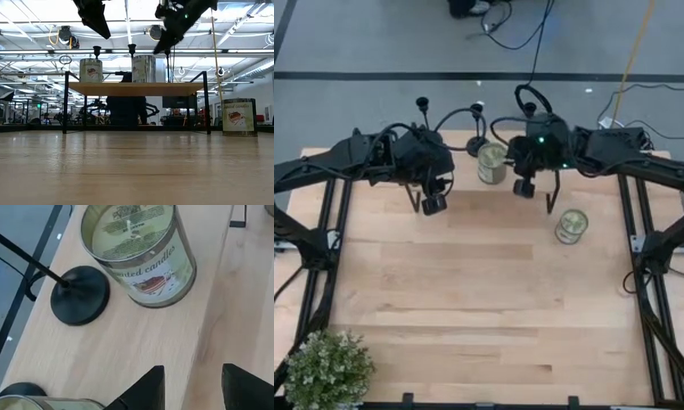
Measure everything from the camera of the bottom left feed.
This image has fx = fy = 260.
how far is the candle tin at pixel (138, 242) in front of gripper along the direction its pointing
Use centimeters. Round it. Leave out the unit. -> 12
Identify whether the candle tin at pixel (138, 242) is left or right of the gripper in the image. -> left
